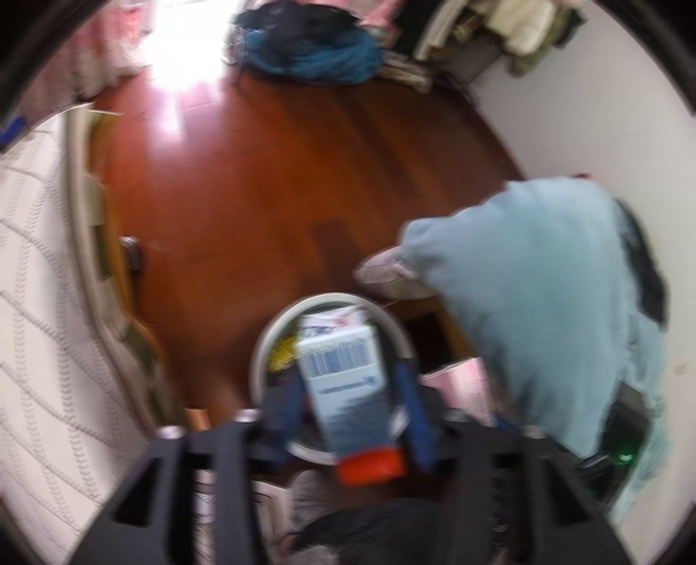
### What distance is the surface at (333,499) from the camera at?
495 mm.

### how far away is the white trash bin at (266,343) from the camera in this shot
324 mm.

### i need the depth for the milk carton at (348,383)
109 mm.

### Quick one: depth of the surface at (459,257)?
242 mm.

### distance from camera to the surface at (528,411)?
216 mm.

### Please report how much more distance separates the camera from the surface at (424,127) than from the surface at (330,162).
276 mm.

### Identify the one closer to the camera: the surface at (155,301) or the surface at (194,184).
The surface at (155,301).

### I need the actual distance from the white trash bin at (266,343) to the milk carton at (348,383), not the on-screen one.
242 mm.

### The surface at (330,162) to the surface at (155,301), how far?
638 mm.

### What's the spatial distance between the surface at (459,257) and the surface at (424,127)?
1123 mm.

